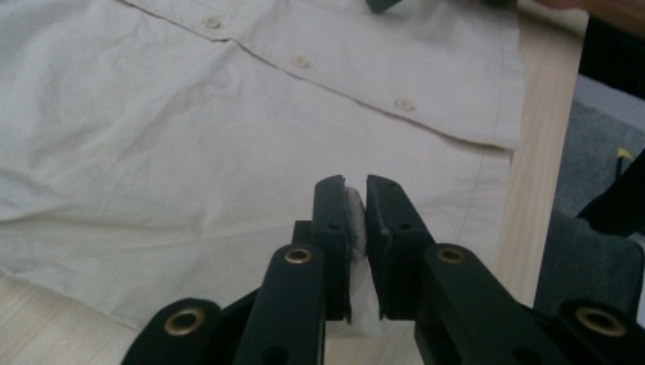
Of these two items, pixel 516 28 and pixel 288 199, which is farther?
pixel 516 28

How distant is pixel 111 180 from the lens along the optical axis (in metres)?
0.165

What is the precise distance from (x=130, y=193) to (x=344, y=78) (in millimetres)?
152

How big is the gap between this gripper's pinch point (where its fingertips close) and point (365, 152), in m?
0.093

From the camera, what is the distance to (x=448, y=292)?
0.062m

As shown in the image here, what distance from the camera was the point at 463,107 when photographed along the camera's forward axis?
23.2 centimetres

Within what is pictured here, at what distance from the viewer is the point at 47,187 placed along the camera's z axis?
0.154 m

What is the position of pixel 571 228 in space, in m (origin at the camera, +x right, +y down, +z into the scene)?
(0.237, 0.044, 0.312)

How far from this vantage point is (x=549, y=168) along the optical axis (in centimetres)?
22.3

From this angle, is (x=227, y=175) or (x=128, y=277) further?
(x=227, y=175)

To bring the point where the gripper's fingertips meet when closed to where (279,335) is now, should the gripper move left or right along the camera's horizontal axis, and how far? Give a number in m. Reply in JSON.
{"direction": "left", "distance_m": 0.017}

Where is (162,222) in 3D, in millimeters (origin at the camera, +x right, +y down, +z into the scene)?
(-78, 19, 159)

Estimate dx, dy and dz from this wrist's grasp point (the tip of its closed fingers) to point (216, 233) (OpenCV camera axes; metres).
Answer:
(-0.062, 0.017, 0.048)

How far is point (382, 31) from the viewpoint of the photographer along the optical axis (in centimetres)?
26.6

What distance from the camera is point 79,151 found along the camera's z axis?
17.1 centimetres

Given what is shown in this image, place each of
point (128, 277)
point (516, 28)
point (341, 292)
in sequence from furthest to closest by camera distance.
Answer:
point (516, 28)
point (128, 277)
point (341, 292)

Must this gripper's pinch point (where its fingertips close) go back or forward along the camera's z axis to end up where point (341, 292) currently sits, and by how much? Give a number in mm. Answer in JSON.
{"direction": "back", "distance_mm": 33}

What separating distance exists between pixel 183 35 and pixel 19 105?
0.104 meters

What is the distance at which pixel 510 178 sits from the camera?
0.211 metres

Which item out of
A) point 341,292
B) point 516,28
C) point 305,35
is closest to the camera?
point 341,292

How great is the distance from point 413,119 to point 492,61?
0.101 metres

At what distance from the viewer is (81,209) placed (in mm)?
151

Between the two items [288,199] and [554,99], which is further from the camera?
[554,99]

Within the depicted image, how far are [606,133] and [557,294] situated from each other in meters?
1.434

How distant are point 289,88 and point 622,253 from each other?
0.331 metres

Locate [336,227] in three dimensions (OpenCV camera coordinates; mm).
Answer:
(4, 11, 84)

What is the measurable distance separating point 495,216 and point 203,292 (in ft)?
0.533
